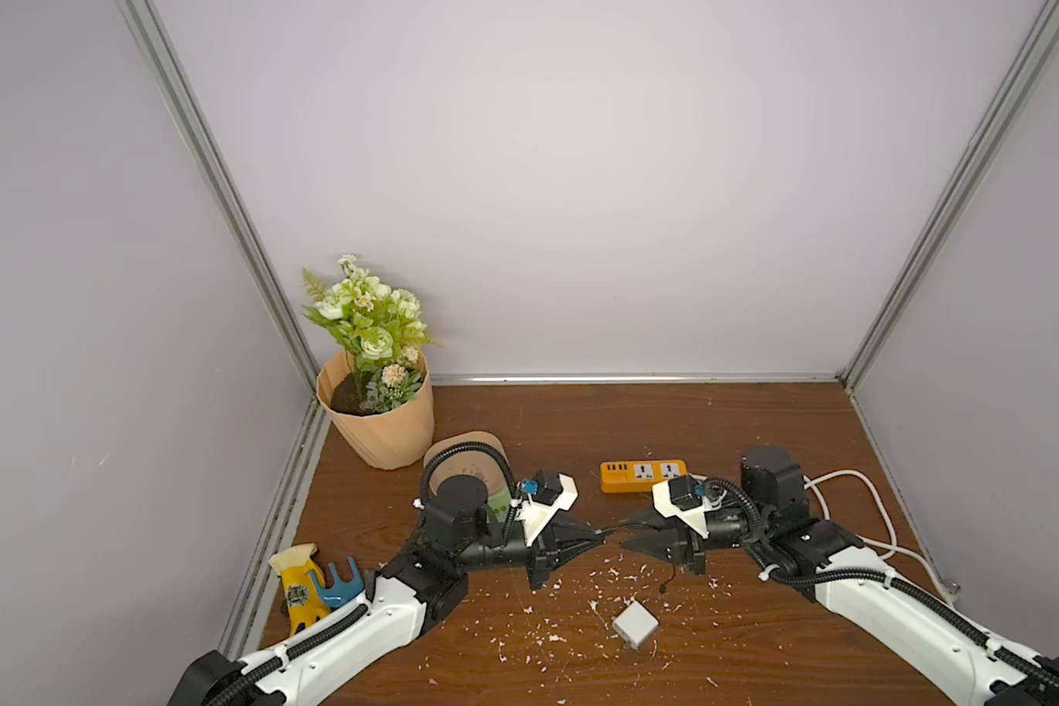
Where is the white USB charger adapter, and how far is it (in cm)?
(635, 625), 86.6 cm
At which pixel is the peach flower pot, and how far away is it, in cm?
(401, 438), 98.8 cm
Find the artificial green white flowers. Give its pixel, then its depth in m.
(382, 331), 0.927 m
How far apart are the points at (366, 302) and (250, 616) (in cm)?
55.3
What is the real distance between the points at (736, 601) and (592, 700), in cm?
28.5
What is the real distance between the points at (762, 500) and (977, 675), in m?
0.250
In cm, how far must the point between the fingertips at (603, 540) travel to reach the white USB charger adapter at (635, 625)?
22.2
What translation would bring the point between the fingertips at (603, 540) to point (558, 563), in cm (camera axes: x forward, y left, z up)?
-1.6, 5.8, -2.5
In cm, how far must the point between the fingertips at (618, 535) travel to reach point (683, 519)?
10.7
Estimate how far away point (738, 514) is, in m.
0.663
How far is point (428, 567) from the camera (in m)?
0.640
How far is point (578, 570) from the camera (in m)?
0.953
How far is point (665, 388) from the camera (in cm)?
123.7
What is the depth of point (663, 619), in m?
0.895
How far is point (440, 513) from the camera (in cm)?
60.6
